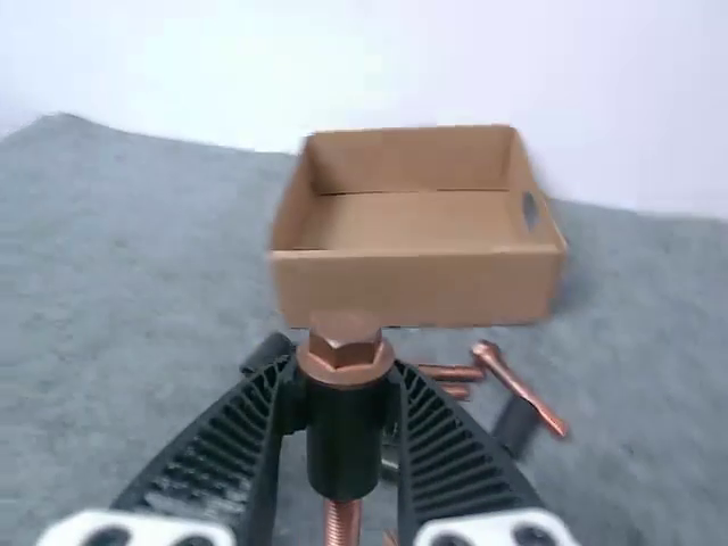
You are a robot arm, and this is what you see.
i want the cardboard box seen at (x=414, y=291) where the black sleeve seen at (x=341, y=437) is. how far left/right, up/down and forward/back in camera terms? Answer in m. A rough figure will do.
left by 0.03 / down by 0.03 / back by 0.21
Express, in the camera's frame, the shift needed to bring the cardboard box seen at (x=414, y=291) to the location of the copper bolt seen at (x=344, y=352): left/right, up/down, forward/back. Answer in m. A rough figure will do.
left by 0.03 / down by 0.01 / back by 0.22
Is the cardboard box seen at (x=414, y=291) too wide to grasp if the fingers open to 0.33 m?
no
